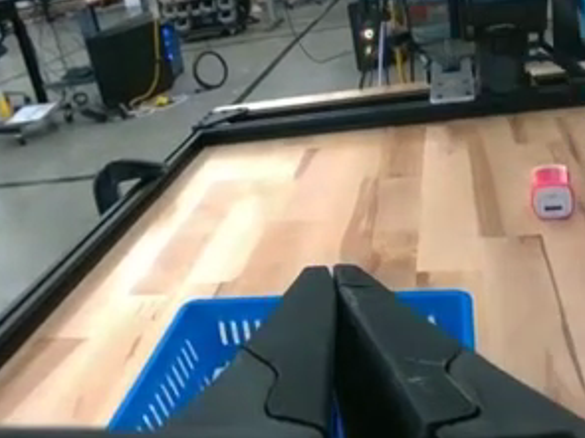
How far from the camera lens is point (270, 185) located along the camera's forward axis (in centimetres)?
65.0

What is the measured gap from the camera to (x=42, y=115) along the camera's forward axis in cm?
413.3

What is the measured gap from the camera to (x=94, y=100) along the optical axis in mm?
4439

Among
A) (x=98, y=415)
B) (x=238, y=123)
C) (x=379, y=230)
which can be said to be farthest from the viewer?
(x=238, y=123)

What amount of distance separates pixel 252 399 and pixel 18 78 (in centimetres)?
528.3

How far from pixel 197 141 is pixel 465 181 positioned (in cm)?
35.2

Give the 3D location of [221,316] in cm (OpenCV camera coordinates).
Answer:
(-3.9, 5.2, 35.3)

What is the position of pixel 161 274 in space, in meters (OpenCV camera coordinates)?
(-0.106, 0.044, 0.519)

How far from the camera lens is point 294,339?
77 millimetres

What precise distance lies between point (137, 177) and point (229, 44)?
15.172 ft

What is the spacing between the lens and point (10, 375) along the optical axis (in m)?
0.42

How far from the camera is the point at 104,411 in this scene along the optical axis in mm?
379

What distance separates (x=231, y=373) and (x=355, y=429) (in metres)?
0.03

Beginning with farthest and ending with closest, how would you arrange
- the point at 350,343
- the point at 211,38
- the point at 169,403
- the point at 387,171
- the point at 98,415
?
1. the point at 211,38
2. the point at 387,171
3. the point at 98,415
4. the point at 169,403
5. the point at 350,343

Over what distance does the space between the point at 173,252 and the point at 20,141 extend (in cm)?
395.8

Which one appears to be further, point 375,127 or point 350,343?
point 375,127

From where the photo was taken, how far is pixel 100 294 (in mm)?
505

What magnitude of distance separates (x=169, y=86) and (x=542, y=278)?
427.5 centimetres

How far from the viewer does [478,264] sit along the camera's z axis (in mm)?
448

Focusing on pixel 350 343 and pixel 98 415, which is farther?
pixel 98 415

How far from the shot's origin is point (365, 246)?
50.0 centimetres

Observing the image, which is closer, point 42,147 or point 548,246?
point 548,246

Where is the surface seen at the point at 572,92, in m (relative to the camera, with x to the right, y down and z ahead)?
(0.298, -0.136, 0.686)
